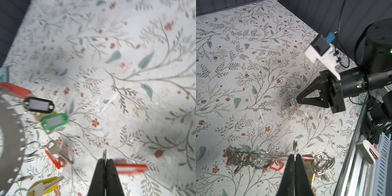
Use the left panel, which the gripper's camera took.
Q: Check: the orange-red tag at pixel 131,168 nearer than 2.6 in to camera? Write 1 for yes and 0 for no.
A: 0
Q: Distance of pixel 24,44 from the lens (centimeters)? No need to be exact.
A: 49 cm
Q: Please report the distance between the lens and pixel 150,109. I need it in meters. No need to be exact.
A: 0.16 m
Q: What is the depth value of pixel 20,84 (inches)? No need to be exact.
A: 16 in
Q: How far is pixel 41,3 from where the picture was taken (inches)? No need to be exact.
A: 20 in
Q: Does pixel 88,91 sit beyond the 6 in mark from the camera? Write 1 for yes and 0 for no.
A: 1
